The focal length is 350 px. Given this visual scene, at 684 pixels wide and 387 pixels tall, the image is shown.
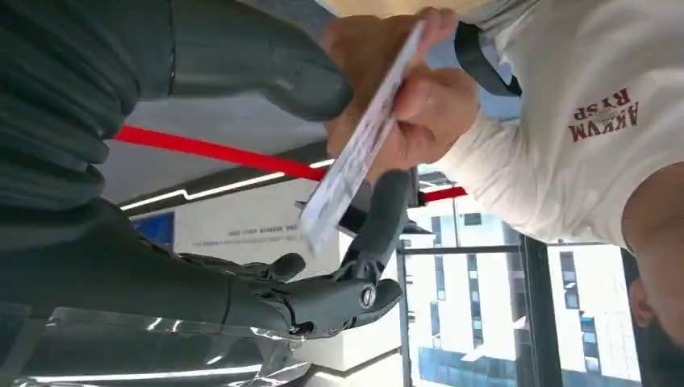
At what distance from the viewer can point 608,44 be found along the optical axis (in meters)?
0.539

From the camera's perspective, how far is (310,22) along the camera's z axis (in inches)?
62.96

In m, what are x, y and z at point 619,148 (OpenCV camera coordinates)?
(0.425, -0.073, 0.531)

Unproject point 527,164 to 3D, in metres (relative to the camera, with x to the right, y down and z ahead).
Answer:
(0.330, -0.057, 0.622)

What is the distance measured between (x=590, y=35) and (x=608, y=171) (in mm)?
221

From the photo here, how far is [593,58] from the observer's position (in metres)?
0.549

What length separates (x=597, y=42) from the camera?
1.795 ft

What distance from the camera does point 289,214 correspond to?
3230 mm

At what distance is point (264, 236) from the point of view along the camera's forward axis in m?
3.331

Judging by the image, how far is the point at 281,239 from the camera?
3.225m

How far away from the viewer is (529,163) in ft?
2.041

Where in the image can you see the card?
(356, 161)
